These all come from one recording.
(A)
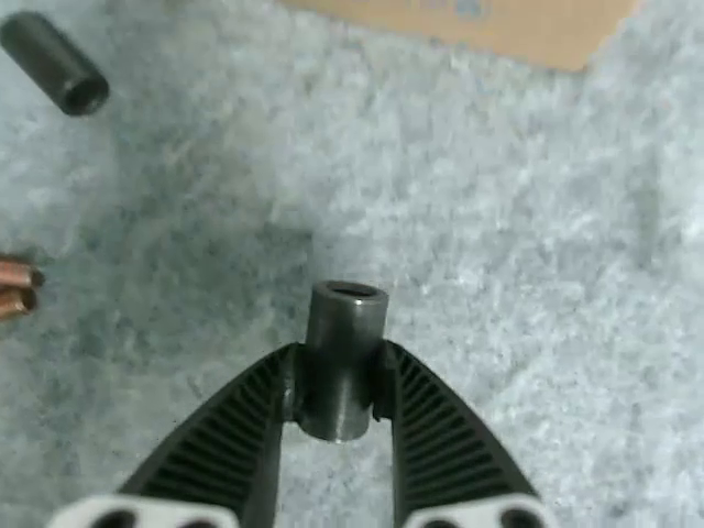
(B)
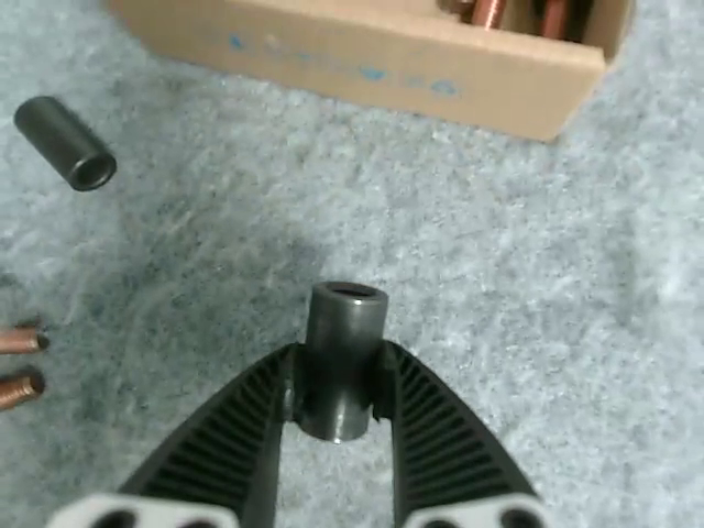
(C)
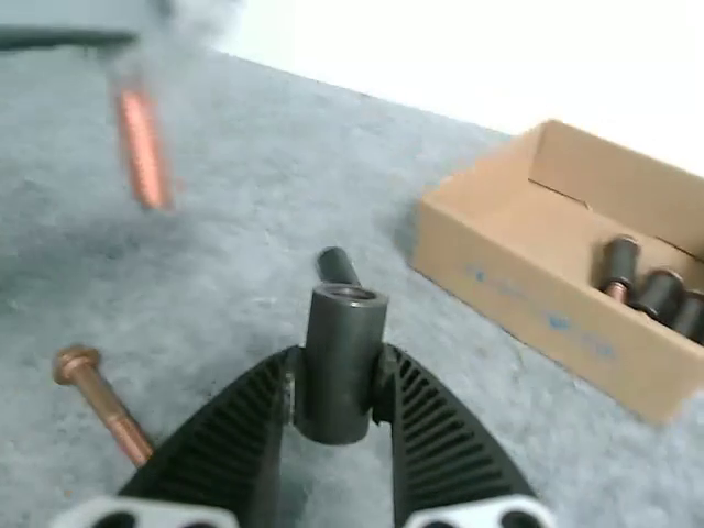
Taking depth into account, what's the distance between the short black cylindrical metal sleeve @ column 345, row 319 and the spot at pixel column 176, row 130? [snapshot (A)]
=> 10.1 cm
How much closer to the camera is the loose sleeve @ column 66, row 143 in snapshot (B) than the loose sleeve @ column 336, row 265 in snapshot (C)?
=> 10.3 cm
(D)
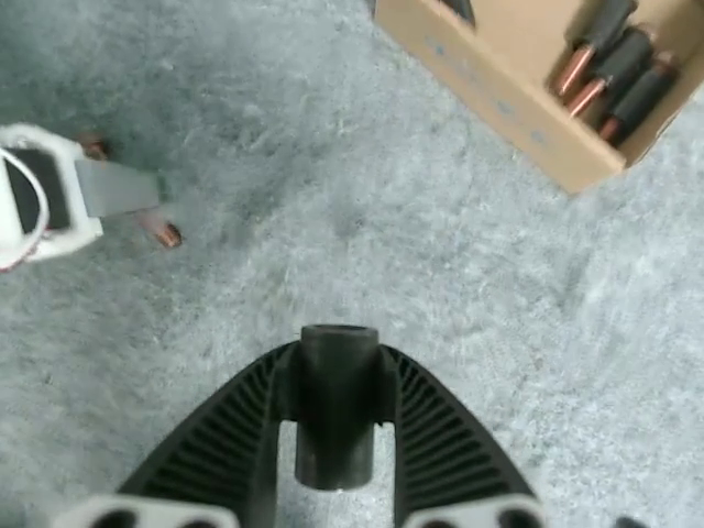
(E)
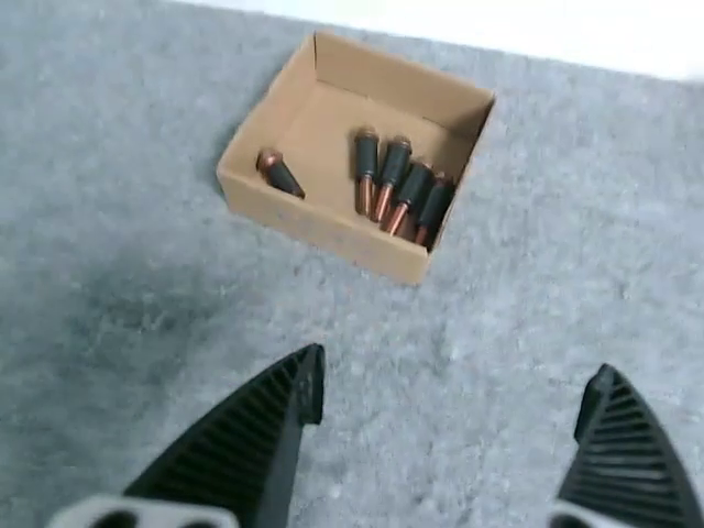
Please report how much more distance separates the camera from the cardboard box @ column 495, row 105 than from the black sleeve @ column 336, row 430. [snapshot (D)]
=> 14.5 cm
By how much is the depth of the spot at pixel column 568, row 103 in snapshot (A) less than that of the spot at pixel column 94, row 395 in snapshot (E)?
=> 14.8 cm
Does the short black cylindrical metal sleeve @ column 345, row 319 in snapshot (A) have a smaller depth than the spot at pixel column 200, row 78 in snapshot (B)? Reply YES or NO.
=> YES
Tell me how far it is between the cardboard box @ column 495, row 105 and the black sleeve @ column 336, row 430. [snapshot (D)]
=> 20.5 cm
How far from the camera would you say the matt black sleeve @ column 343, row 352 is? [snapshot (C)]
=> 11.5 cm
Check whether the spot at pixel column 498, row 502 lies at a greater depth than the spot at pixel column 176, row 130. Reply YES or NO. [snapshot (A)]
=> NO
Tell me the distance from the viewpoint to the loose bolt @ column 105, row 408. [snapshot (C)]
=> 21.2 cm
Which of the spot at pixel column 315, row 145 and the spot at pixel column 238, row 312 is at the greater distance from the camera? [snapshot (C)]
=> The spot at pixel column 315, row 145
